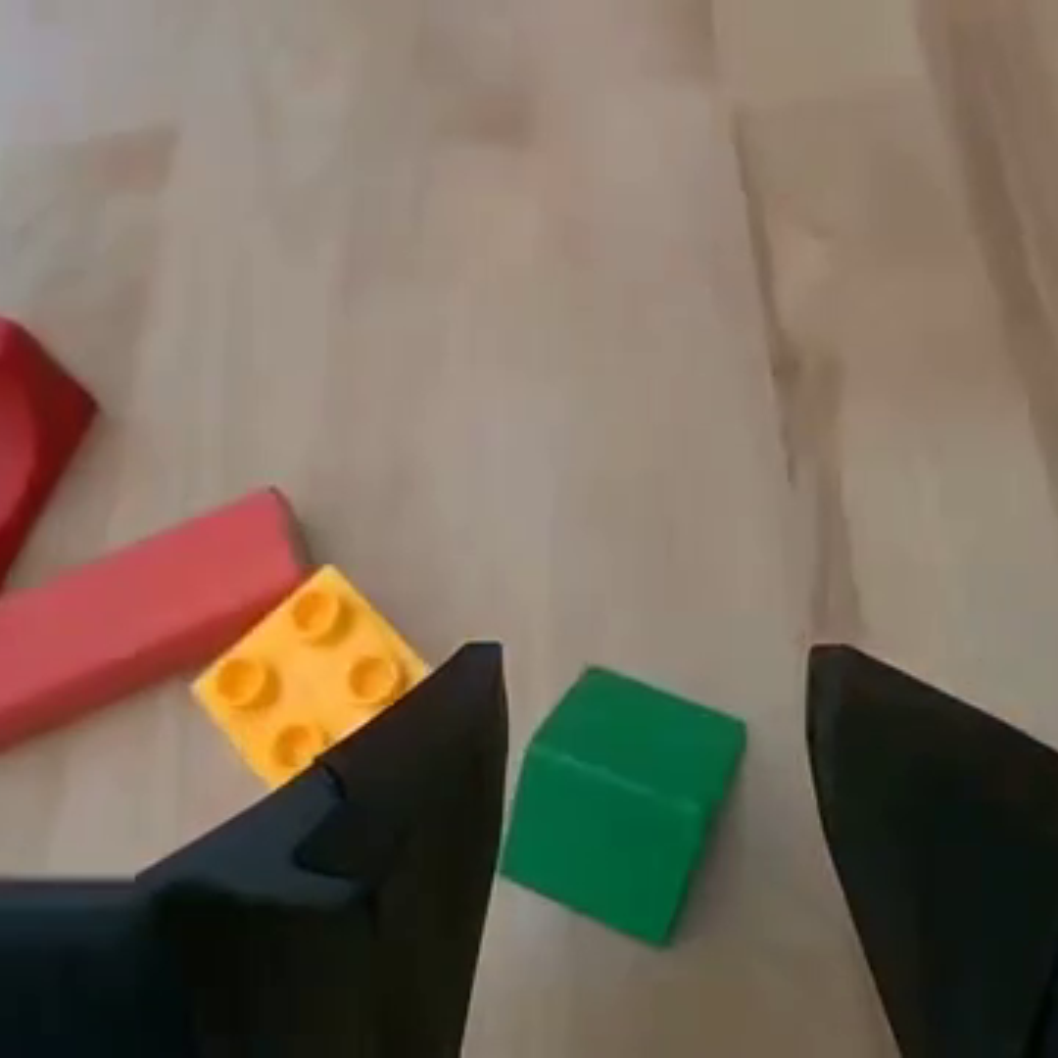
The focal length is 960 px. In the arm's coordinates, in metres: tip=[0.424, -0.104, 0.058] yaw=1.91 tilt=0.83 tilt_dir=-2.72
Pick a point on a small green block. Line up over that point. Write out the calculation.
Small green block: pixel (633, 753)
Going straight down, the gripper lands at: (659, 788)
Gap right in the picture ≈ -0.004 m
Gap up in the picture ≈ 0.006 m
Picture right, in the arm's axes = (cos(yaw), sin(yaw)) = (cos(1.91), sin(1.91)) = (-0.333, 0.943)
Picture up, in the arm's axes = (-sin(yaw), cos(yaw)) = (-0.943, -0.333)
Move = gap right * picture right + gap up * picture up = -0.004 * (-0.333, 0.943) + 0.006 * (-0.943, -0.333) = (-0.004, -0.006) m
Target = tip + move = (0.424, -0.104) + (-0.004, -0.006) = (0.420, -0.110) m
Length of the move = sqrt((-0.004)^2 + (-0.006)^2) = 0.007 m
Lined up to begin with (within 0.02 m)? 0.007 < 0.02, so yes
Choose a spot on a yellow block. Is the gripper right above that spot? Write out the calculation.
Yellow block: pixel (318, 665)
Going straight down, the gripper lands at: (659, 788)
Gap right in the picture ≈ -0.056 m
Gap up in the picture ≈ 0.022 m
Picture right, in the arm's axes = (cos(yaw), sin(yaw)) = (cos(1.91), sin(1.91)) = (-0.333, 0.943)
Picture up, in the arm's axes = (-sin(yaw), cos(yaw)) = (-0.943, -0.333)
Move = gap right * picture right + gap up * picture up = -0.056 * (-0.333, 0.943) + 0.022 * (-0.943, -0.333) = (-0.002, -0.060) m
Target = tip + move = (0.424, -0.104) + (-0.002, -0.060) = (0.422, -0.164) m
Length of the move = sqrt((-0.002)^2 + (-0.060)^2) = 0.060 m
Lined up (within 0.02 m)? 0.060 >= 0.02, so no
